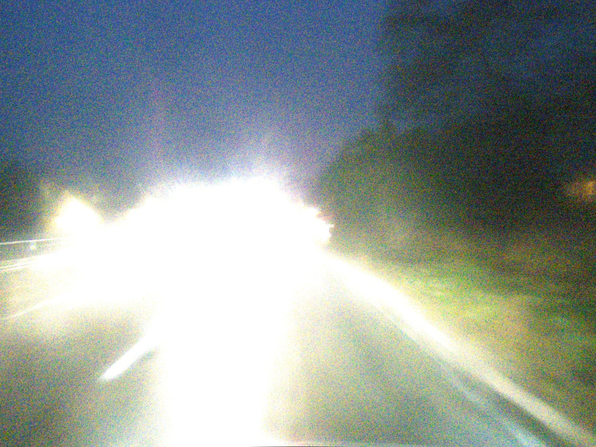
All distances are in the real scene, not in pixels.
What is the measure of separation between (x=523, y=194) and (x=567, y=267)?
4.41 metres

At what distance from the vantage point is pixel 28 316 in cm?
991

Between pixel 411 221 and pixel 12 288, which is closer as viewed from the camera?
pixel 12 288

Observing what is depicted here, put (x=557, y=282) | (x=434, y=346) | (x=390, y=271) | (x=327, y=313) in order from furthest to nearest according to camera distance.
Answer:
(x=390, y=271) → (x=557, y=282) → (x=327, y=313) → (x=434, y=346)

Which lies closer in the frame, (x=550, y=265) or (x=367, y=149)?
(x=550, y=265)

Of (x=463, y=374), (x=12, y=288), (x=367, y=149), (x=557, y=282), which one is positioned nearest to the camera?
(x=463, y=374)

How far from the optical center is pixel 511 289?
10.8 meters

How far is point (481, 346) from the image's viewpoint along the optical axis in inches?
267

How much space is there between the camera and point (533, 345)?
20.7 feet

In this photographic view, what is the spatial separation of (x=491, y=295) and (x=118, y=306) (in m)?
6.35

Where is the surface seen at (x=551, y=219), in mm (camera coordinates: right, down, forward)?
(7457, -125, 17741)

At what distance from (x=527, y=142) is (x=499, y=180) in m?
2.96

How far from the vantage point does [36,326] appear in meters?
8.71

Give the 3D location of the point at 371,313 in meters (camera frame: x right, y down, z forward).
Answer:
(1.18, 1.37, 9.59)

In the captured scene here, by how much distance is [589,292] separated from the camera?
10225 millimetres

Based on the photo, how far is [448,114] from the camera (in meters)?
21.0

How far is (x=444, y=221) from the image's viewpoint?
27393 mm

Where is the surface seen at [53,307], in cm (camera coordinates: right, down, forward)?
(-442, 145, 1088)

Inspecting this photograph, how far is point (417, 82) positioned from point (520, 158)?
170 inches

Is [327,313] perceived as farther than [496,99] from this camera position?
No

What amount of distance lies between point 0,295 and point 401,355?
9118 mm

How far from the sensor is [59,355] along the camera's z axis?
6849 millimetres

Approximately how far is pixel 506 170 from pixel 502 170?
0.20 metres
